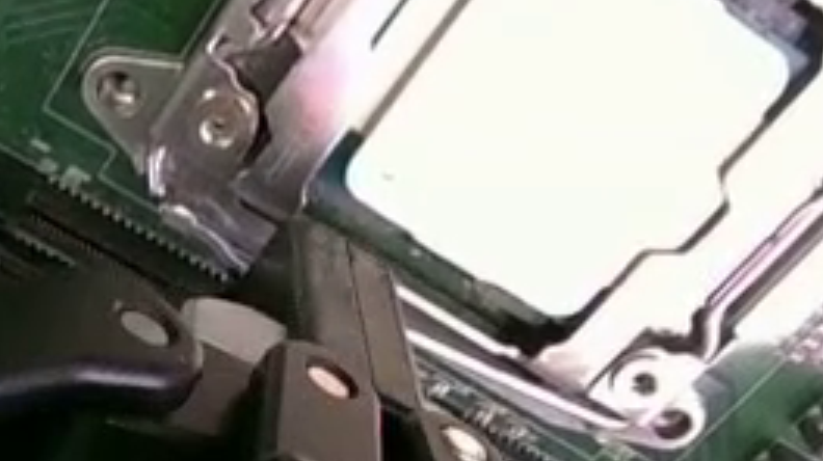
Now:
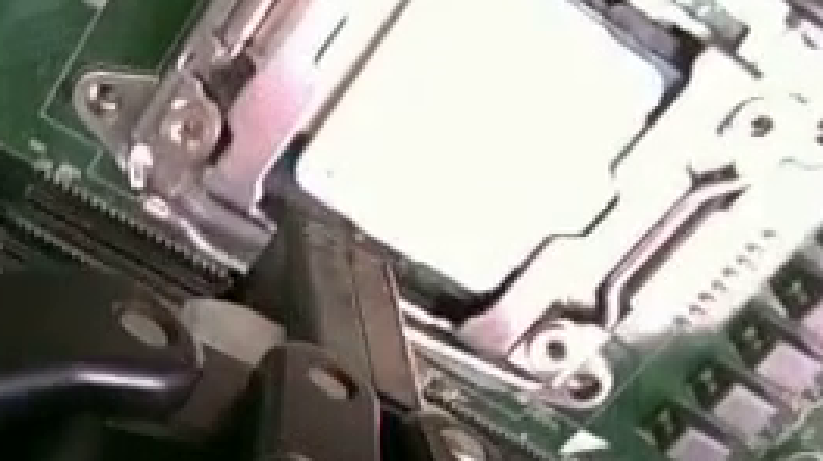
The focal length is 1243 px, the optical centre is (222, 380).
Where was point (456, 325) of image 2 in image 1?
[529, 355]
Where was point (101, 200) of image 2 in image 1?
[114, 209]
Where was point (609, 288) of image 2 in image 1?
[709, 312]
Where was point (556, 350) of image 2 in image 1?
[644, 384]
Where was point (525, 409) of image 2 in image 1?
[602, 450]
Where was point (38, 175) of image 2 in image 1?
[42, 180]
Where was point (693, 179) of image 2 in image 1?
[815, 185]
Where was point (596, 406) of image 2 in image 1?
[685, 446]
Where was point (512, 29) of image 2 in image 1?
[612, 5]
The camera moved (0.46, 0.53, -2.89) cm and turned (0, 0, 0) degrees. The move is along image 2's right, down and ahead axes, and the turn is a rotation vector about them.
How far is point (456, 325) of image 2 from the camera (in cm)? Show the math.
Match in image 1: (529, 355)
Lens distortion: small
Without the rotation = (529, 355) rotated by (0, 0, 0) degrees = (529, 355)
Disparity in x = 529 - 456 = 73 px
Pixels from centre = 529 - 222 = 307 px
Depth = (focal length × move right - pixels from centre × move ahead) / disparity = (1243 × 0.46 - 307 × (-2.89)) / 73 = (571.78 - (-887.23)) / 73 = 1459.01 / 73 = 20.0 cm
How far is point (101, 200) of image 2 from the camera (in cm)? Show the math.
Match in image 1: (114, 209)
Lens distortion: small
Without the rotation = (114, 209) rotated by (0, 0, 0) degrees = (114, 209)
Disparity in x = 114 - 101 = 13 px
Pixels from centre = 114 - 222 = -108 px
Depth = (focal length × move right - pixels from centre × move ahead) / disparity = (1243 × 0.46 - (-108) × (-2.89)) / 13 = (571.78 - 312.12) / 13 = 259.66 / 13 = 20.0 cm
